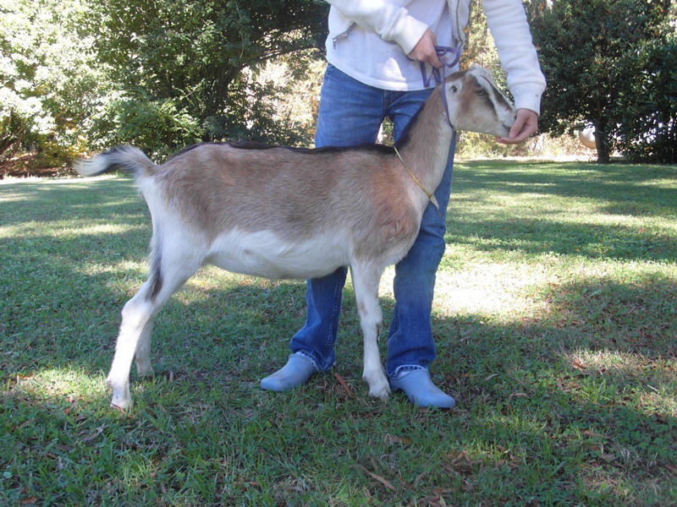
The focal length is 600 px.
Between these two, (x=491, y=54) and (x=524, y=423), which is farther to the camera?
(x=491, y=54)

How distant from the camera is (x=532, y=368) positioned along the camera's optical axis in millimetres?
3393

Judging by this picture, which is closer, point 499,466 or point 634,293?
point 499,466

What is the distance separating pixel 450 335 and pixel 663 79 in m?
14.2

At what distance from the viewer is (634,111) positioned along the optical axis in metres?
15.7

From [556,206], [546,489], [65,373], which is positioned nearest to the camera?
[546,489]

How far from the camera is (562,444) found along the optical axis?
262cm

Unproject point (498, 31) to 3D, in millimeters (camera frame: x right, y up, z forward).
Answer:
(834, 1162, 3123)

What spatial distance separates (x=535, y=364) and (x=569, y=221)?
16.0ft

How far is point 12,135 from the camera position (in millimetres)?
25344

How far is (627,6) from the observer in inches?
653

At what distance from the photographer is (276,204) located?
303 cm

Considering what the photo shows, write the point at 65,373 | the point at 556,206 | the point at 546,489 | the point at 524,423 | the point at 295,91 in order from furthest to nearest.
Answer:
the point at 295,91 > the point at 556,206 > the point at 65,373 > the point at 524,423 > the point at 546,489

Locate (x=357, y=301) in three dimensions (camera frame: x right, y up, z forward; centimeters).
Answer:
(10, -26, 319)

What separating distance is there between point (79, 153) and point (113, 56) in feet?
25.1

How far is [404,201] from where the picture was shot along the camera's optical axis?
10.2 feet

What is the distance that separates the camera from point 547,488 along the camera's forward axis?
230cm

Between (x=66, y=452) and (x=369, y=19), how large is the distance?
7.93 feet

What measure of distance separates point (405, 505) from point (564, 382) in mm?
1405

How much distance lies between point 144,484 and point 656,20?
18.9m

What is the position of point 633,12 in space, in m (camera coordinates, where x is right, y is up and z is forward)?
(8.23, 6.74, 16.66)

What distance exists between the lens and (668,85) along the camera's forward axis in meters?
14.7

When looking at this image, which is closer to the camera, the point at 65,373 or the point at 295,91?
the point at 65,373
